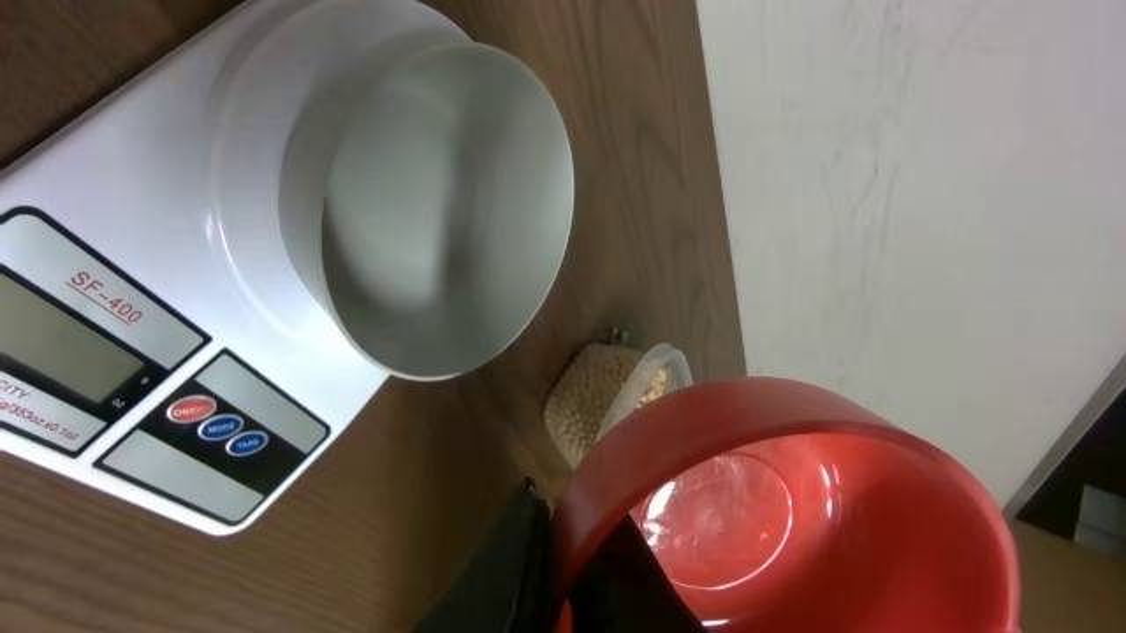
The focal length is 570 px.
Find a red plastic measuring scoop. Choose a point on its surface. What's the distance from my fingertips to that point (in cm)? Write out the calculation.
Where the fingertips would meet: pixel (562, 519), depth ≈ 9.5 cm
Red plastic measuring scoop: pixel (822, 528), depth ≈ 10.6 cm
Ahead = object depth - fingertip depth = 10.6 - 9.5 = 1.1 cm
Right of the fingertips ≈ 4.8 cm
Down from the fingertips ≈ 0.6 cm
Total distance = √(ahead² + right² + down²) = √(1.1² + 4.8² + 0.6²) = 5.0 cm
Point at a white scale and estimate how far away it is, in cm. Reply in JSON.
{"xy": [189, 380], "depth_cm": 20.5}
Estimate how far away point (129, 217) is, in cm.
17.3
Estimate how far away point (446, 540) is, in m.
0.393
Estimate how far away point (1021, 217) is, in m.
0.437
